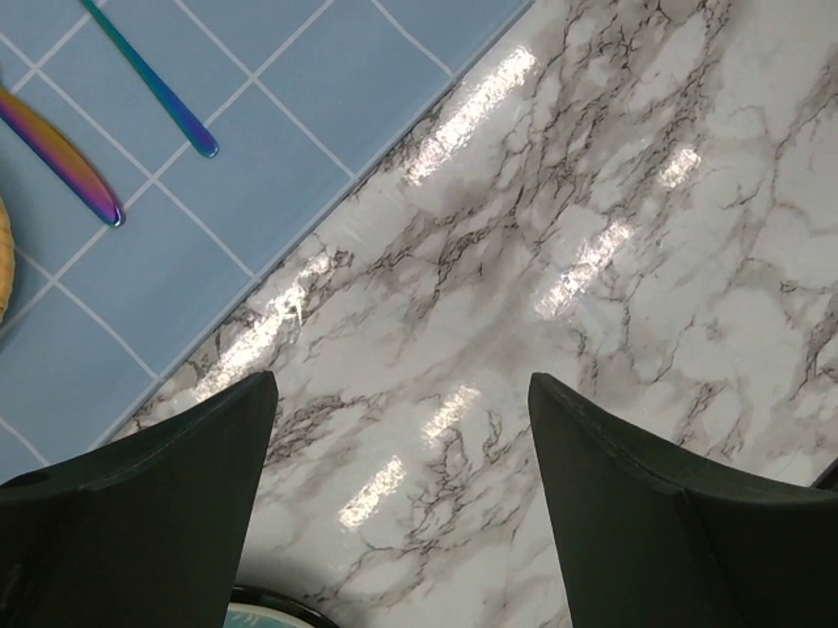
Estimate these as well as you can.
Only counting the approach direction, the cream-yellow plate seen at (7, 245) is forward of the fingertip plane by 12.1 cm.
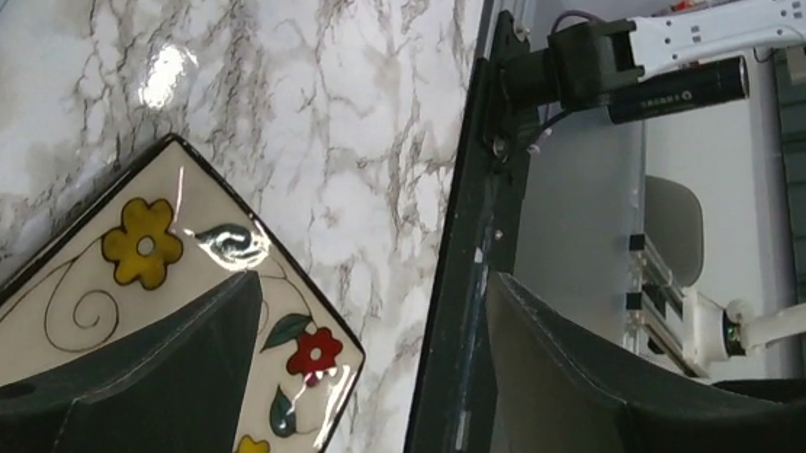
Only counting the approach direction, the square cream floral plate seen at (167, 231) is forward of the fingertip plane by 11.2 cm.
